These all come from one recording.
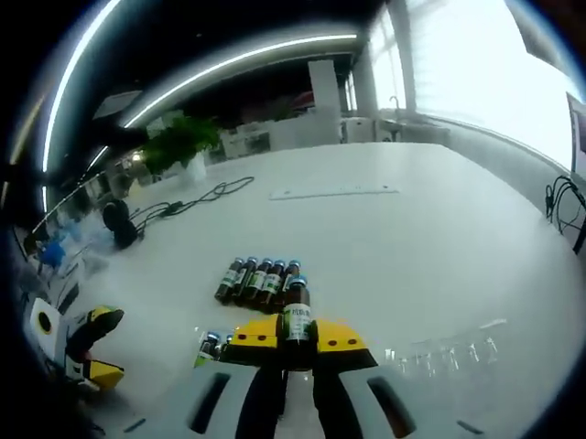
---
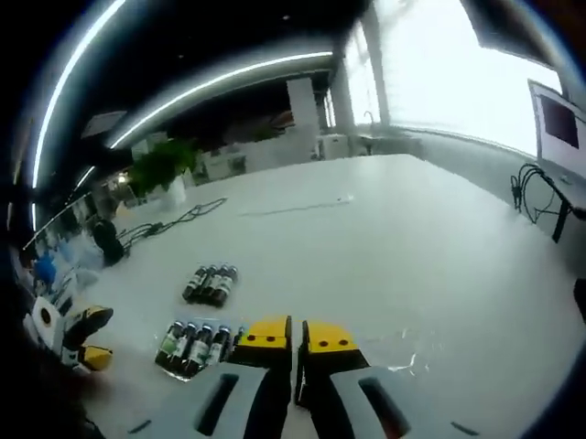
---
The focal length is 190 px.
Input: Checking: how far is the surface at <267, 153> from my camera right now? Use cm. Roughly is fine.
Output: About 130 cm
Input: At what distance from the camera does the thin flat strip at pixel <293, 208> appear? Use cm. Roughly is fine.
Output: About 47 cm
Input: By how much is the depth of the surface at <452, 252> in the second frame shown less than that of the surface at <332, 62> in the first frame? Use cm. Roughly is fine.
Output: 325 cm
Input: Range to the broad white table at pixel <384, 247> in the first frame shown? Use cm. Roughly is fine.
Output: About 25 cm
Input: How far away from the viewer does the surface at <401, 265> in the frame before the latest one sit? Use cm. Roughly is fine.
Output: About 22 cm
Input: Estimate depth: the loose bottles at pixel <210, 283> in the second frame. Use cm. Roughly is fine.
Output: About 25 cm
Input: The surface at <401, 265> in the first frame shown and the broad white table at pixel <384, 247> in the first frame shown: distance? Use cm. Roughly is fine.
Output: About 4 cm
